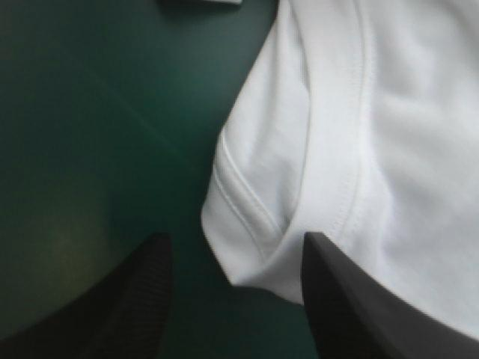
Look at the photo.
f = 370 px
three-part fingertip move to the white T-shirt at 348,142: 40 millimetres to the right, 30 millimetres up, 29 millimetres forward.
